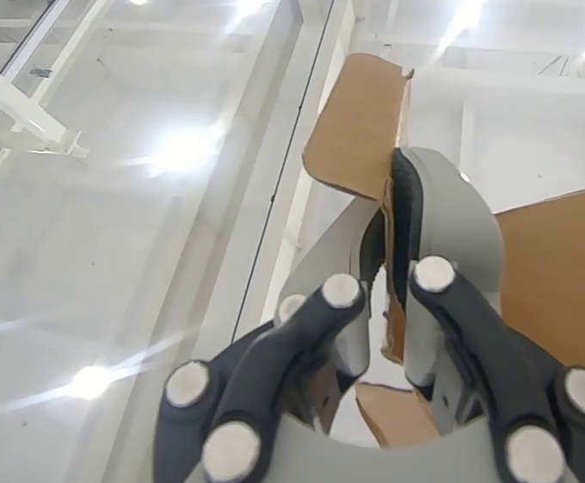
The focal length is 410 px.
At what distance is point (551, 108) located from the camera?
3.66 m

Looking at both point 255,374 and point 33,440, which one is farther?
point 33,440

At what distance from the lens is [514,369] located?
0.227 ft

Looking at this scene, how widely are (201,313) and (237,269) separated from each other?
551 mm

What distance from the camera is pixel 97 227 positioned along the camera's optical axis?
4.50 metres

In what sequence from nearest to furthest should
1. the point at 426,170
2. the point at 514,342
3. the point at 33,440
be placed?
1. the point at 514,342
2. the point at 426,170
3. the point at 33,440

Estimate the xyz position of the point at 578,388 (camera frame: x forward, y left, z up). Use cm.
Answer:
(6.7, -4.9, -2.6)

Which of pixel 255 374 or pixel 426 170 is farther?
pixel 426 170

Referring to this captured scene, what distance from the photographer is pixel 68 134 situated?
4.32m

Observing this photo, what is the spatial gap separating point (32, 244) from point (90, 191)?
721 mm

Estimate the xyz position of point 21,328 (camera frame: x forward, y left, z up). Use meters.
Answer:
(4.304, 2.409, -0.774)

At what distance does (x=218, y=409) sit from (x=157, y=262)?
4416mm

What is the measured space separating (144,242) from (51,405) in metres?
1.54

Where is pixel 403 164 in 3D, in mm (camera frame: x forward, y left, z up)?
(108, -31, 21)

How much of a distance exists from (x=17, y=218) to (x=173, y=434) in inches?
209.21

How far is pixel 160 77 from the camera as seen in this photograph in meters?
4.88

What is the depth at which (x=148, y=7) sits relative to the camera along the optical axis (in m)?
5.21

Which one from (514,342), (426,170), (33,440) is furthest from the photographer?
(33,440)

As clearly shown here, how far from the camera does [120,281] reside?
4.31 metres

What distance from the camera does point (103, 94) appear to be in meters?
4.97

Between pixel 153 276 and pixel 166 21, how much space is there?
310.6cm

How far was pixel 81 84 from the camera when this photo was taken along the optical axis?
16.476 ft

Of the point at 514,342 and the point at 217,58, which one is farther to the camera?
the point at 217,58
